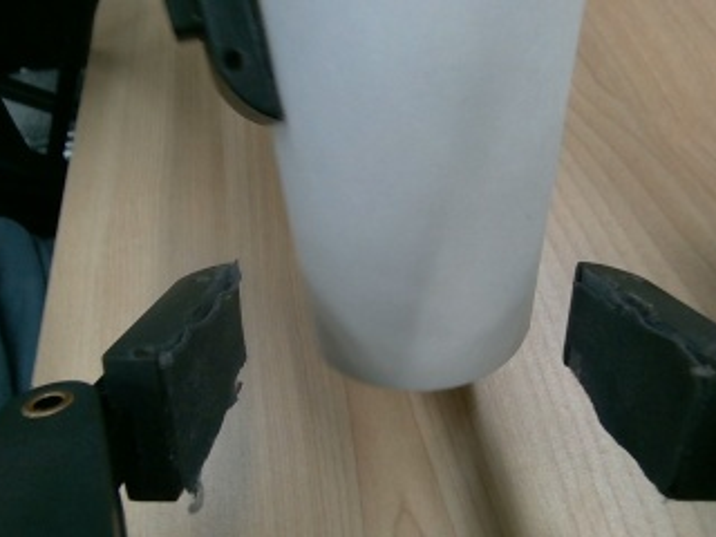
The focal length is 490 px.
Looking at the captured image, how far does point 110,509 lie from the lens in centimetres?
4.9

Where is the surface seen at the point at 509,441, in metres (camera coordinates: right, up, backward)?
(0.046, -0.052, -0.146)

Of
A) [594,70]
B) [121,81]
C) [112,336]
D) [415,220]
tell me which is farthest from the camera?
[121,81]

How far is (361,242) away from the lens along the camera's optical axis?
0.330 ft

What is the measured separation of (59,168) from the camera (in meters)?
0.289

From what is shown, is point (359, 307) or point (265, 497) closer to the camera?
point (359, 307)

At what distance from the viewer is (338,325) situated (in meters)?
0.117

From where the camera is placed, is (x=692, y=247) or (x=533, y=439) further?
(x=692, y=247)

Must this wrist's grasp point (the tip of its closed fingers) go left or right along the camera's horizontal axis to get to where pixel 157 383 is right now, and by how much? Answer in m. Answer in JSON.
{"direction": "left", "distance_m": 0.038}

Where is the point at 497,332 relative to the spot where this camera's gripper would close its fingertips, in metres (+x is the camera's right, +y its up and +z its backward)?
(0.022, -0.009, -0.002)

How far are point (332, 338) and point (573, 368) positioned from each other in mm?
56

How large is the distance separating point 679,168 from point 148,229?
21.8 cm

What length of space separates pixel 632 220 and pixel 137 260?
0.196 meters

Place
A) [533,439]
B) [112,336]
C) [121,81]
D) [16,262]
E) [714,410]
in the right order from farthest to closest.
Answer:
1. [121,81]
2. [16,262]
3. [112,336]
4. [533,439]
5. [714,410]

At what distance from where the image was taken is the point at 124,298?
19.6cm

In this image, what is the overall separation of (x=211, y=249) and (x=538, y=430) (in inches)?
5.49

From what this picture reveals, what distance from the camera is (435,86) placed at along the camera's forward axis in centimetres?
8.1

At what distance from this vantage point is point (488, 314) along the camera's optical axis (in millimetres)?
110

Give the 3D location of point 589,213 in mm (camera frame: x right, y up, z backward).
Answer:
(87, 21, -181)

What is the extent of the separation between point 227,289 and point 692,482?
3.15 inches

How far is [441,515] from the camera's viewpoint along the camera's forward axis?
0.139m

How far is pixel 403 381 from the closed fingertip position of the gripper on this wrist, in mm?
22

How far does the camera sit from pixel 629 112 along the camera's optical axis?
0.202 metres

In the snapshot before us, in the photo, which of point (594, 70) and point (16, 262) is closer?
point (594, 70)

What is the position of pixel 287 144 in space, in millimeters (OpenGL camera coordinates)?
(-14, 25, -100)

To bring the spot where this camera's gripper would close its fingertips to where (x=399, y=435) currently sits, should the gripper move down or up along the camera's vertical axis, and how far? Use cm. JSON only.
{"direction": "down", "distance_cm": 4.6}

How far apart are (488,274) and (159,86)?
0.757 feet
